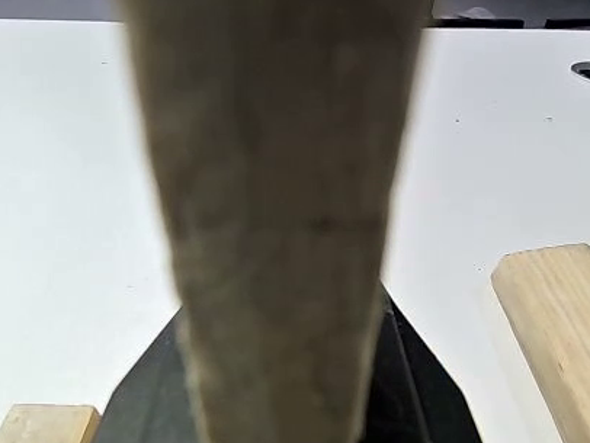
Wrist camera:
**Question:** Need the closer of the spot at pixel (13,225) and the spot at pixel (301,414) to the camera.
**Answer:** the spot at pixel (301,414)

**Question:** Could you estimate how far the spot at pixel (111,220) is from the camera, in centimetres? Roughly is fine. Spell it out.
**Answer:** twenty-two centimetres

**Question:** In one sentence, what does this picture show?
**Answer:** A blurry wooden piece fills the middle of the view close to the camera, in front of black gripper parts, with more pale wooden pieces on a white tabletop.

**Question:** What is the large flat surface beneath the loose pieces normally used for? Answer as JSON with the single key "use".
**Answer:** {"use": "supporting objects while working"}

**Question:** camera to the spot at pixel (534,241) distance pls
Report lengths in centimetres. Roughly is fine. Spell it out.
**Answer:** twenty-two centimetres

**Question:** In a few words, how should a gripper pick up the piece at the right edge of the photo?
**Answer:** Grip it firmly across its narrow sides.

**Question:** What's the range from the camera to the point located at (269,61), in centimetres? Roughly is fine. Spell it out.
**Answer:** four centimetres

